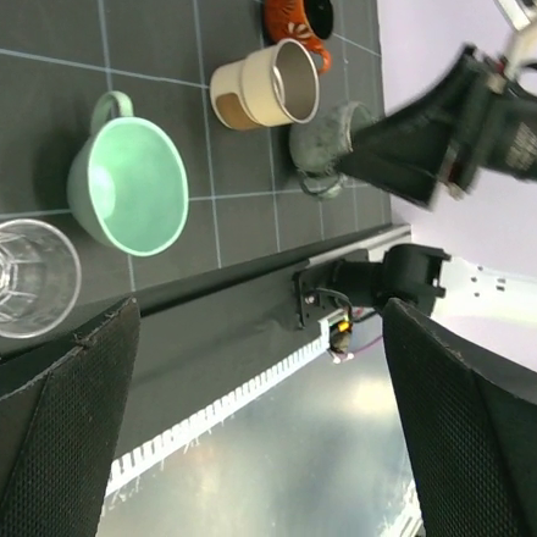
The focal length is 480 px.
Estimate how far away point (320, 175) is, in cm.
55.5
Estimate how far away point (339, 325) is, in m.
0.676
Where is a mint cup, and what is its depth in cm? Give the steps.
Location: (129, 187)
Opposite edges: (77, 154), (188, 198)
Apparent size = sqrt((188 - 77)^2 + (198 - 154)^2) = 119 px
Actual size: about 8.6 cm
Distance from the camera = focal length * actual size / apparent size = 480 * 8.6 / 119 = 34.7 cm
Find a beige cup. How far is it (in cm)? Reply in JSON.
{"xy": [270, 84], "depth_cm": 42.4}
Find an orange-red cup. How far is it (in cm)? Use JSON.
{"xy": [300, 6], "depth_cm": 50.0}
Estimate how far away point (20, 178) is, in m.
0.321
